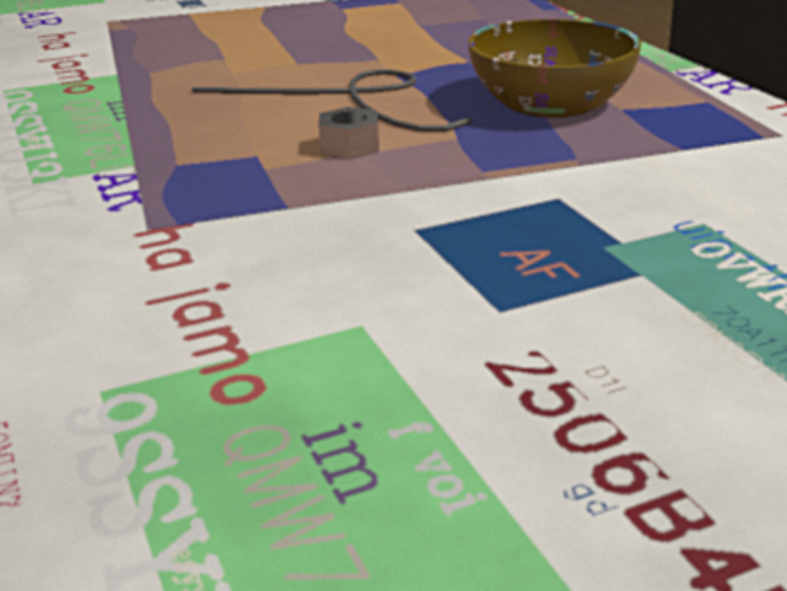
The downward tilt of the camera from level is 30°.
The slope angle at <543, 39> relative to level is 70°.
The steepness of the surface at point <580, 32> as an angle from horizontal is 79°.
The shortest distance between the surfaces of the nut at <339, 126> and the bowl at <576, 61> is 5.6 cm.
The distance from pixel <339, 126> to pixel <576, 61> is 14.8 cm.
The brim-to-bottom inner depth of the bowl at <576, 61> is 2.3 cm.
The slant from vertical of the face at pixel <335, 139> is 0°.
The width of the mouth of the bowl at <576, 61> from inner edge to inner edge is 7.7 cm.
